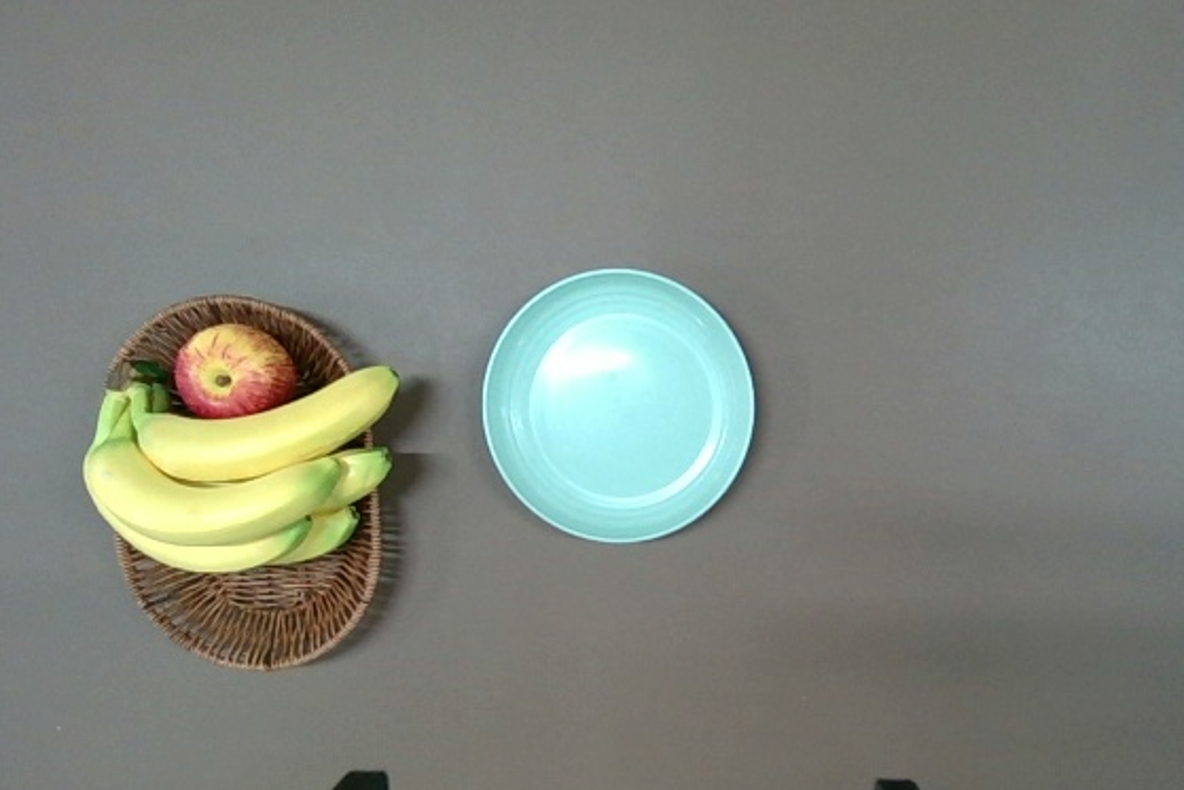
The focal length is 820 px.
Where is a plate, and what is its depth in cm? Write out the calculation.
Location: (619, 384)
Endpoints: (618, 270), (618, 541)
Apparent size = 541 - 270 = 271 px
Actual size ~ 19.7 cm
Depth = focal length * actual size / apparent size = 820 * 19.7 / 271 = 59.6 cm
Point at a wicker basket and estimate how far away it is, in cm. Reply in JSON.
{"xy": [265, 617], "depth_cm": 64.3}
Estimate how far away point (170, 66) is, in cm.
59.4
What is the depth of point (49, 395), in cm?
63.1
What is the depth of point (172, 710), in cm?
66.6
